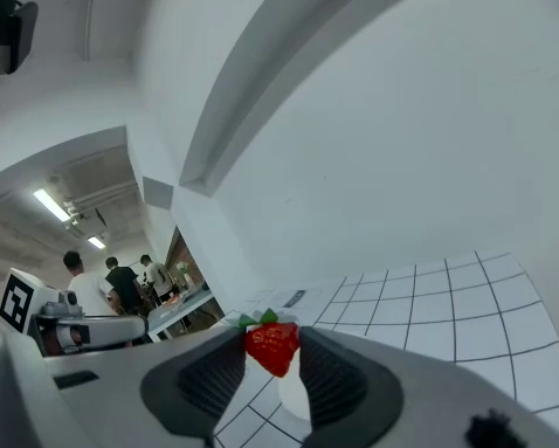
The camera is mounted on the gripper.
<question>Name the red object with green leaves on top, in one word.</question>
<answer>Strawberry</answer>
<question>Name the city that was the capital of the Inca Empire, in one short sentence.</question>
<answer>The capital of the Inca Empire was Cusco.</answer>
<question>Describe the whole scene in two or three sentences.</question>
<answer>A gripper with dark, ridged fingers holds a red strawberry above a white surface marked with a grid of black lines. The view is tilted, with plain white walls around it. On the left, part of a white device with a black-and-white square marker is visible, and several people stand near a table in a room with ceiling lights.</answer>
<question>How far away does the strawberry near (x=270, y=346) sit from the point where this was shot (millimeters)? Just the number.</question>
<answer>92</answer>
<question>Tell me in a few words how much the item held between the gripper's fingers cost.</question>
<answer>Can't tell from the photo.</answer>
